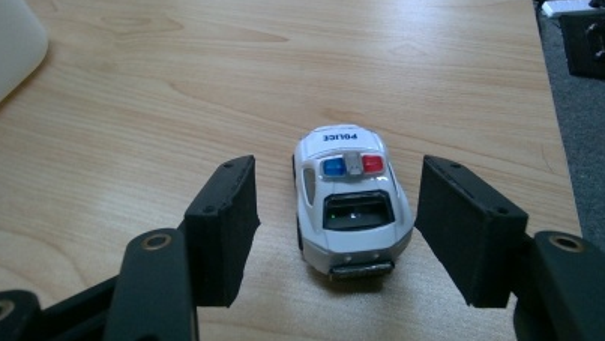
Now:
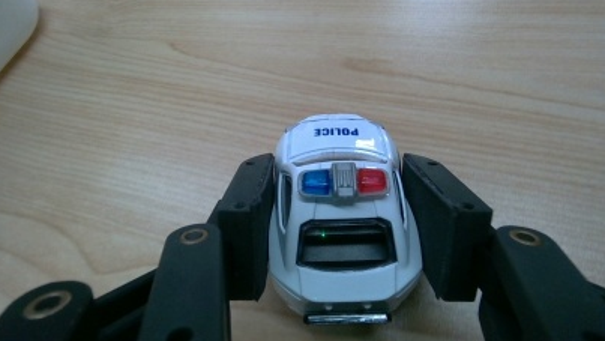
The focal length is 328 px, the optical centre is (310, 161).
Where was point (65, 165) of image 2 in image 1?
[64, 188]
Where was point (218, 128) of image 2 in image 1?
[210, 162]
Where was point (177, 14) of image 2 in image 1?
[178, 57]
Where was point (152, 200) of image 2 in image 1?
[146, 224]
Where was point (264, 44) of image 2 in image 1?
[255, 90]
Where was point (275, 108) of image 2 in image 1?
[262, 148]
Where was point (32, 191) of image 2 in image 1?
[30, 210]
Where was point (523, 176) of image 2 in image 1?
hidden
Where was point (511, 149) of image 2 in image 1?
hidden
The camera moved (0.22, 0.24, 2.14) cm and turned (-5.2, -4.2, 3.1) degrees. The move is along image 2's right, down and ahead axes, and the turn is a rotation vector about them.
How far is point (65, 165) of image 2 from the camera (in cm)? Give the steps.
Match in image 1: (64, 188)
Lens distortion: small
Without the rotation = (64, 188) rotated by (5.2, 4.2, -3.1) degrees = (102, 169)
Parallax in x = 102 − 65 = 37 px
Pixels from centre = 102 − 310 = -208 px
Depth = (focal length × move right − pixels from centre × move ahead) ÷ parallax = (328 × 0.22 − (-208) × 2.14) ÷ 37 = (72.16 − (-445.12)) ÷ 37 = 517.28 ÷ 37 = 14.0 cm
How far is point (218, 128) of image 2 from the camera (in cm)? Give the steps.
Match in image 1: (210, 162)
Lens distortion: small
Without the rotation = (210, 162) rotated by (5.2, 4.2, -3.1) degrees = (235, 137)
Parallax in x = 235 − 218 = 17 px
Pixels from centre = 235 − 310 = -75 px
Depth = (focal length × move right − pixels from centre × move ahead) ÷ parallax = (328 × 0.22 − (-75) × 2.14) ÷ 17 = (72.16 − (-160.5)) ÷ 17 = 232.66 ÷ 17 = 13.7 cm
